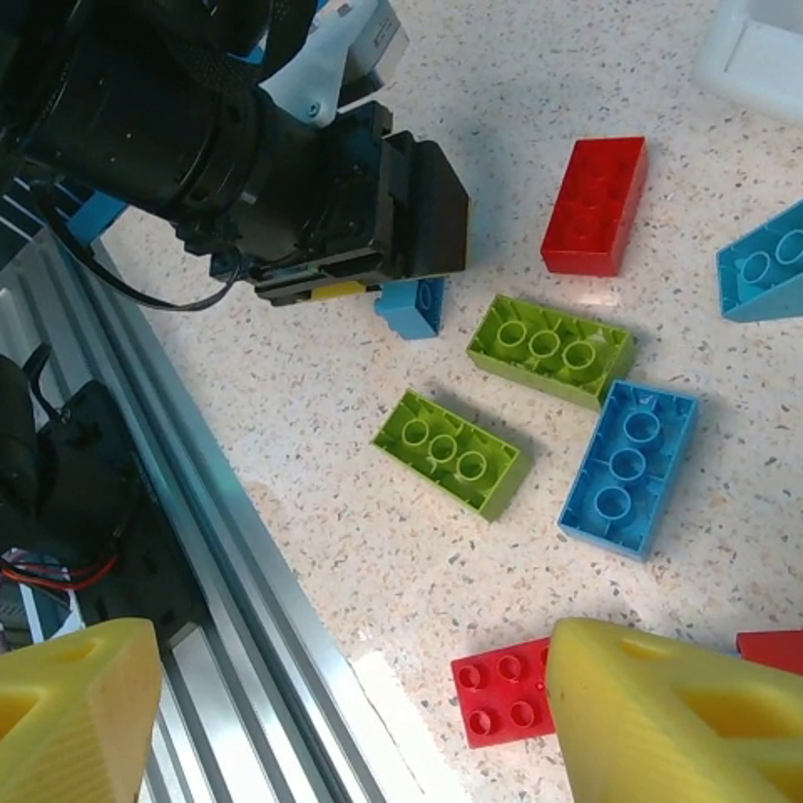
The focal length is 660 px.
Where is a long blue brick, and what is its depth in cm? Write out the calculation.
Location: (643, 435)
Edges: (601, 545), (658, 389)
Size in pixels = √((658 − 601)² + (545 − 389)²) = 166 px
Physical size ≈ 6.4 cm
Distance from the camera = focal length × physical size / size in pixels = 660 × 6.4 / 166 = 25.4 cm
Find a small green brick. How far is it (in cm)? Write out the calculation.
Location: (564, 355)
Edges: (478, 326), (624, 375)
Size in pixels = √((624 − 478)² + (375 − 326)²) = 154 px
Physical size ≈ 6.6 cm
Distance from the camera = focal length × physical size / size in pixels = 660 × 6.6 / 154 = 28.3 cm
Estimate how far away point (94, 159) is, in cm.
19.3
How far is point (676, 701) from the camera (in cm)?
6.6
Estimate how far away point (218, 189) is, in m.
0.22
